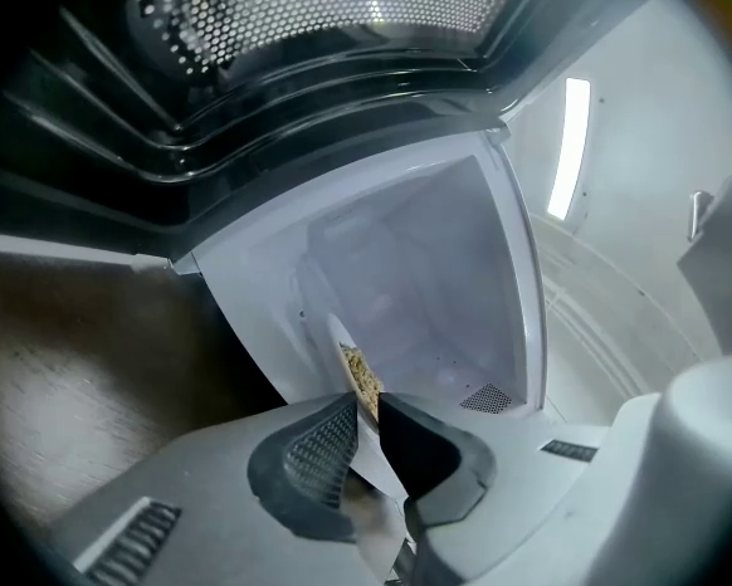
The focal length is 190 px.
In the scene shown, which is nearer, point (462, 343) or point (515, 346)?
point (515, 346)

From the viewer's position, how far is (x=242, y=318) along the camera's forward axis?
0.345 ft

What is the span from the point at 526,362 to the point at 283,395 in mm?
228

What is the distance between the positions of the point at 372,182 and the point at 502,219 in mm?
103

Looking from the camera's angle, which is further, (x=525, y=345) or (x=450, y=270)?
(x=450, y=270)

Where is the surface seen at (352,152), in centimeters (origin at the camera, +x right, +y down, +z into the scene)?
(-0.7, -7.0, 8.2)

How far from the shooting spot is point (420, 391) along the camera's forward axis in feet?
0.916

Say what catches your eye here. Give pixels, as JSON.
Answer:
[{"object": "plate", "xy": [338, 330]}]

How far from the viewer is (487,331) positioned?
20.6cm

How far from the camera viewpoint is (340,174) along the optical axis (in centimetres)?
9.7

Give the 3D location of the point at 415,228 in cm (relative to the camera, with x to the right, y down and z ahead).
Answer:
(7.5, -9.8, 27.4)

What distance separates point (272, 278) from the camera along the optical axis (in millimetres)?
108

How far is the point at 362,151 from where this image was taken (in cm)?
8.4

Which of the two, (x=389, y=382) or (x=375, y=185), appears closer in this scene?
(x=375, y=185)

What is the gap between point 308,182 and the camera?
9.7 centimetres

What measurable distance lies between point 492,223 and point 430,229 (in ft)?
0.346

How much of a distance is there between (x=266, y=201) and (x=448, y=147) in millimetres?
120

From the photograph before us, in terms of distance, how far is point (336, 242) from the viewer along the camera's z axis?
352mm
